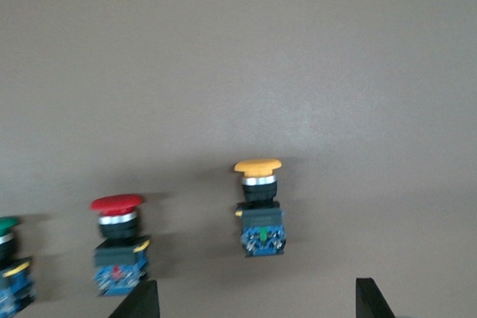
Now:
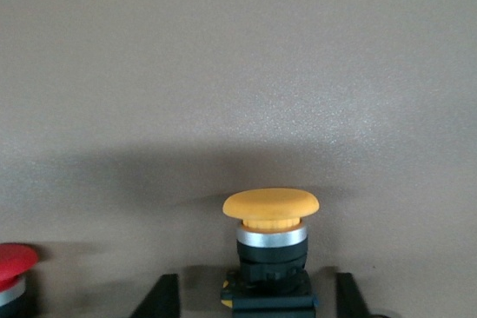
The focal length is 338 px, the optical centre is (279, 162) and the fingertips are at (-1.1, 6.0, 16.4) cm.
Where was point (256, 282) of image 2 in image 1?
[252, 202]
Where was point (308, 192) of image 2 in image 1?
[277, 159]
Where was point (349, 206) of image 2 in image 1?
[301, 167]
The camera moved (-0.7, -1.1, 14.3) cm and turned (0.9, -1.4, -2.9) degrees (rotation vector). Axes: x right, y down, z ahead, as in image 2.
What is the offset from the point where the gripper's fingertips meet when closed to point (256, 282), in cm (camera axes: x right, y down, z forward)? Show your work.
Same point in image 1: (252, 202)
Lens distortion: small
Without the rotation = (252, 202) rotated by (-0.9, 1.4, 2.9) degrees = (258, 206)
Parallax in y = 206 - 282 = -76 px
Pixels from centre = 206 - 162 = 44 px
Depth = (focal length * move down - pixels from centre * move ahead) / parallax = (338 * (-1.1) - 44 * 14.3) / (-76) = (-371.8 - 629.2) / (-76) = -1001 / (-76) = 13.2 cm
Right of the camera = (x - centre x) * depth / focal length = (256 - 279) * 13.2 / 338 = -0.9 cm
Down from the camera = (y - centre y) * depth / focal length = (282 - 162) * 13.2 / 338 = 4.7 cm
Offset = (right, down, depth) - fingertips = (-0.9, 4.7, 13.2) - (-1.1, 6.0, 16.4) = (0.2, -1.3, -3.2) cm
Between the fingers? maybe
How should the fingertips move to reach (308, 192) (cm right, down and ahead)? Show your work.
Same point in image 1: (277, 159)
Lens distortion: small
Without the rotation = (277, 159) rotated by (-0.9, 1.4, 2.9) degrees = (285, 164)
Parallax in y = 164 - 192 = -28 px
Pixels from centre = 164 - 162 = 2 px
Depth = (focal length * move down - pixels from centre * move ahead) / parallax = (338 * (-1.1) - 2 * 14.3) / (-28) = (-371.8 - 28.6) / (-28) = -400.4 / (-28) = 14.3 cm
Right of the camera = (x - centre x) * depth / focal length = (308 - 279) * 14.3 / 338 = 1.2 cm
Down from the camera = (y - centre y) * depth / focal length = (192 - 162) * 14.3 / 338 = 1.3 cm
Offset = (right, down, depth) - fingertips = (1.2, 1.3, 14.3) - (-1.1, 6.0, 16.4) = (2.3, -4.7, -2.1) cm
Between the fingers? no
